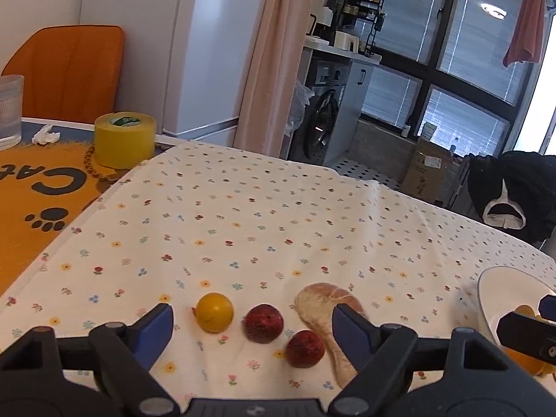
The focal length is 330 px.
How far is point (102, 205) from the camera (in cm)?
28.2
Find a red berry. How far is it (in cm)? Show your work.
Location: (263, 323)
Opposite edges: (245, 333), (281, 315)
Apparent size = √((281 - 245)² + (333 - 315)²) = 40 px
Actual size ≈ 2.6 cm
Distance from the camera = focal length × actual size / apparent size = 330 × 2.6 / 40 = 21.4 cm
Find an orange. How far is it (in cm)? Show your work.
Location: (213, 311)
Opposite edges: (203, 329), (225, 296)
Apparent size = √((225 - 203)² + (329 - 296)²) = 40 px
Actual size ≈ 2.6 cm
Distance from the camera = focal length × actual size / apparent size = 330 × 2.6 / 40 = 21.4 cm
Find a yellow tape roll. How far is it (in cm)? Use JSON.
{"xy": [124, 136], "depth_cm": 35.7}
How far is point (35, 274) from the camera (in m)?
0.21
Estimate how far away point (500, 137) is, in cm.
207.3
